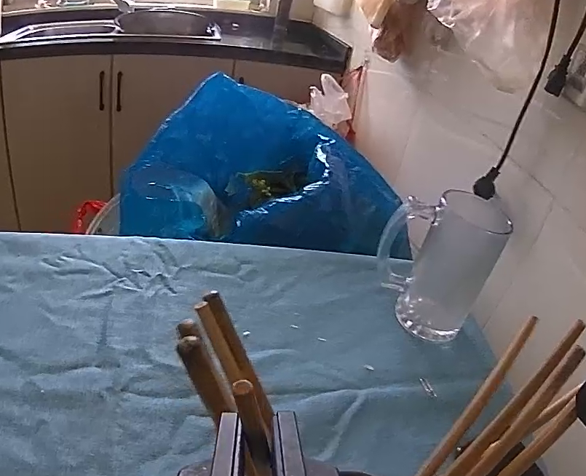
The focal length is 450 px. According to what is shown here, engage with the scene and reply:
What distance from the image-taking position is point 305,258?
54.1cm

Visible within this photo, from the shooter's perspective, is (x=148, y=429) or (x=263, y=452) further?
(x=148, y=429)

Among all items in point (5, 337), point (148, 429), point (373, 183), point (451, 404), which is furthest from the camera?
point (373, 183)

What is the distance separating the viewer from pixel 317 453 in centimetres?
32.5

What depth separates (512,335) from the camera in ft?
1.927

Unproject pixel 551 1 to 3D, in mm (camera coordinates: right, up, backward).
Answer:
(362, 346, -486)

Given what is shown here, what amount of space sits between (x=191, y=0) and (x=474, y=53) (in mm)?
1491

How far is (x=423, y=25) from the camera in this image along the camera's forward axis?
2.791 feet

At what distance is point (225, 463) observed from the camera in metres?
0.090

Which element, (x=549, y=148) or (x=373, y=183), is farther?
(x=373, y=183)

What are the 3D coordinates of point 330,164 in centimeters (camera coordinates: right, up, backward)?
(5.4, 10.6, -63.6)

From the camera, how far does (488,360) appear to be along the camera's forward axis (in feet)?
1.509

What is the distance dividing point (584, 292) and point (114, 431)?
0.536 metres

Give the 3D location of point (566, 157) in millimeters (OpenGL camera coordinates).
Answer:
(363, 120, -510)

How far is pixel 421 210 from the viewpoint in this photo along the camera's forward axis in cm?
43.7

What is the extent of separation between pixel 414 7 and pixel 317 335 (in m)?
0.745

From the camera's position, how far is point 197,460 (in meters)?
0.298

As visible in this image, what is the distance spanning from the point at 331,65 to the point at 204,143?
2.581ft

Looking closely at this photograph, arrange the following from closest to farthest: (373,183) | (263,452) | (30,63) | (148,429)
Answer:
(263,452), (148,429), (373,183), (30,63)

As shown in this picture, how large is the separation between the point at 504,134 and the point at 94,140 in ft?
3.913

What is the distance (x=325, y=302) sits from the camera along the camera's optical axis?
1.585 feet

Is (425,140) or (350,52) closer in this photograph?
(425,140)

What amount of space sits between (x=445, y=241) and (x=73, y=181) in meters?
1.333
